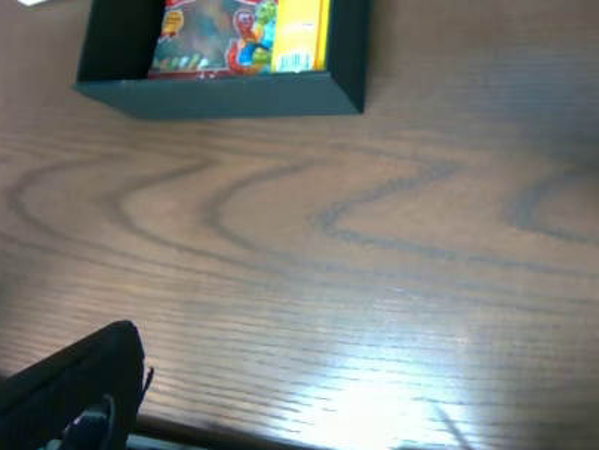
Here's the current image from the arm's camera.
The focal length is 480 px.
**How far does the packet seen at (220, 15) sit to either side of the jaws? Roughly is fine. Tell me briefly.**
About 5 inches left, I think.

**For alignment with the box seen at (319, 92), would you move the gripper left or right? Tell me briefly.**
Left, no doubt.

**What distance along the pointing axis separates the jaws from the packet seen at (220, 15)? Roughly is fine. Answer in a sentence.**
It's 13 inches.

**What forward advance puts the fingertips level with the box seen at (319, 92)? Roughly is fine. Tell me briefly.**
Looks like 10 inches.

